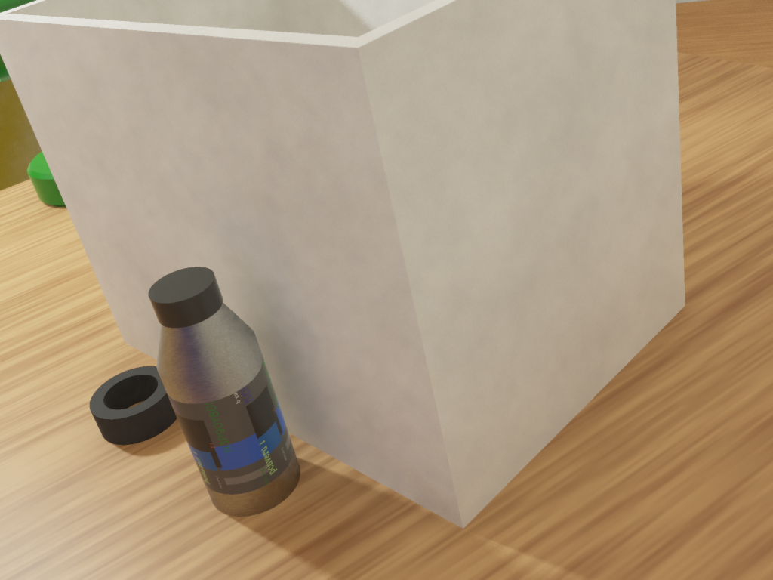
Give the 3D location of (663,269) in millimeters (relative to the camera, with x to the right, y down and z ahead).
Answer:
(149, -11, 473)

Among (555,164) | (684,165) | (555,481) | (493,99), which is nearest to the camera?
(493,99)

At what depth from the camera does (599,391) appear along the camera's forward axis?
454 millimetres

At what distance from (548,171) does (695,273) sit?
0.197 metres

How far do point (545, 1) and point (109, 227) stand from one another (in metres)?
0.288

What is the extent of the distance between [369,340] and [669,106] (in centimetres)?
19.6

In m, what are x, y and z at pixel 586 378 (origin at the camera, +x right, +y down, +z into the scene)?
(0.101, 0.045, 0.441)

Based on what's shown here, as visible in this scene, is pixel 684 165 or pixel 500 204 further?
pixel 684 165

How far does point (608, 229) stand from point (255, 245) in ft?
0.548

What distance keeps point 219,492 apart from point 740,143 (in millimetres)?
469

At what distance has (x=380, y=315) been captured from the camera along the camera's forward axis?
0.353 meters

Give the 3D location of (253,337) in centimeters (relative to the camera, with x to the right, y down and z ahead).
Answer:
(-6.1, 2.2, 40.5)

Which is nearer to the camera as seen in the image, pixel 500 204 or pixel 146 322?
pixel 500 204

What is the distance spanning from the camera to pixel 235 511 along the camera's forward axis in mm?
428

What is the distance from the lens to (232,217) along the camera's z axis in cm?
39.8

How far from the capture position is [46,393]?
1.834 ft

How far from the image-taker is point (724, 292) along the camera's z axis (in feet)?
1.659

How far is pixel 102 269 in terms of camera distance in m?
0.553

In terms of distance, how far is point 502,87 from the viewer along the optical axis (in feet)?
1.112

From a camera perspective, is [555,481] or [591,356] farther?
[591,356]

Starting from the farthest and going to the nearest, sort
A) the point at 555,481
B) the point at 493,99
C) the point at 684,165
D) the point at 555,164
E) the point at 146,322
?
1. the point at 684,165
2. the point at 146,322
3. the point at 555,481
4. the point at 555,164
5. the point at 493,99

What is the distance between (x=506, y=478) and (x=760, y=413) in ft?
0.411

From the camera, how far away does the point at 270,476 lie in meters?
0.422
